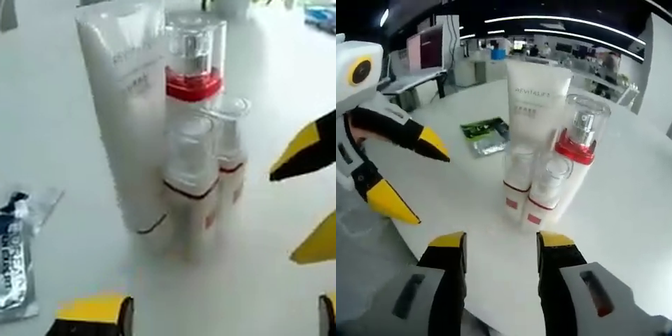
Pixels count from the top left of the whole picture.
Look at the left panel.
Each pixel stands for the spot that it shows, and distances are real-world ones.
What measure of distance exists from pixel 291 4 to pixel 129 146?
1.330 metres

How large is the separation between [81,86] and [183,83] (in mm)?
345

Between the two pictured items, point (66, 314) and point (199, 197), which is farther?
point (199, 197)

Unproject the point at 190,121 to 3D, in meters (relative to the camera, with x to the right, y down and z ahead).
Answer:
(0.012, -0.026, 0.164)

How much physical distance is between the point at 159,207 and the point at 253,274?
94 mm

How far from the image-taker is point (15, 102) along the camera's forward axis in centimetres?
45.4

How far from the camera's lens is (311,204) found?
0.268 metres

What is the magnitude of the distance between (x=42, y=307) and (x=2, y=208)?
4.72 inches

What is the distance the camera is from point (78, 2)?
101.66 inches

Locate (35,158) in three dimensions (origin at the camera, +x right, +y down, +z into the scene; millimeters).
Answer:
(-163, -11, 340)

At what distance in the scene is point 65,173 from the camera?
317 mm

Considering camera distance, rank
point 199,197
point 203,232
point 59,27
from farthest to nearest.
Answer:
point 59,27
point 203,232
point 199,197

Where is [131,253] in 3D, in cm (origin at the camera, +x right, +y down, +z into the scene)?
(-3.2, 7.1, 24.1)

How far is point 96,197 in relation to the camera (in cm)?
28.9

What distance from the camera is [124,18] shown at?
5.09 inches

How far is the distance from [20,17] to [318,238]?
9.452 feet

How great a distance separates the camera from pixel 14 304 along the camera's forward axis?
0.660ft

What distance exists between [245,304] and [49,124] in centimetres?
33.7

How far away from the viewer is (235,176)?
0.644ft

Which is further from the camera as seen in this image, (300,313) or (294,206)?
(294,206)

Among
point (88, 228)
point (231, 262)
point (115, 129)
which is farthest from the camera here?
point (88, 228)

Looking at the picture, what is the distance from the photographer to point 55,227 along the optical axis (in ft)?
0.862

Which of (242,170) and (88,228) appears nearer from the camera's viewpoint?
(242,170)
